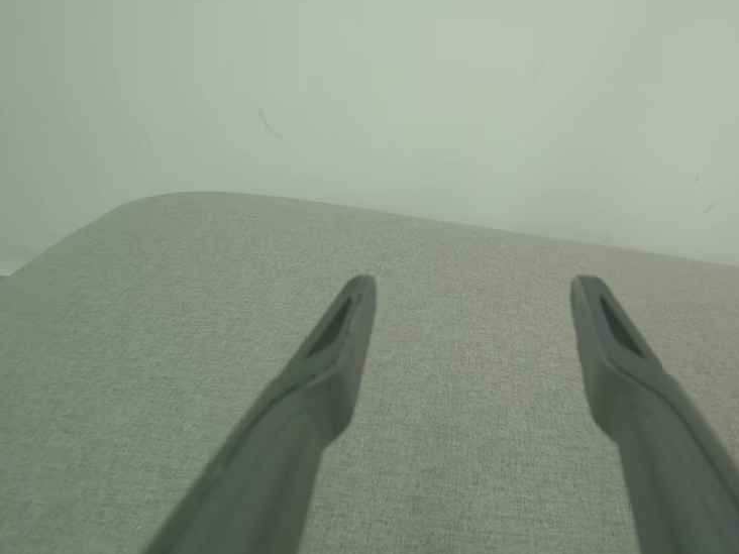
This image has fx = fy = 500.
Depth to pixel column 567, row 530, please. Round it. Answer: 21 centimeters
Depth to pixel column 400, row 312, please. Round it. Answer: 32 centimeters
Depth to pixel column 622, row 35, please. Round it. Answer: 47 centimeters
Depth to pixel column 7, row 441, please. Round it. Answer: 26 centimeters
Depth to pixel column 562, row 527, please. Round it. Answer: 21 centimeters
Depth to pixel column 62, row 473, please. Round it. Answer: 24 centimeters
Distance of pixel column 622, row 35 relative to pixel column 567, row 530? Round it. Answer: 49 centimeters
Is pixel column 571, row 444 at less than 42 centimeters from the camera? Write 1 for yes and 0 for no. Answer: 1
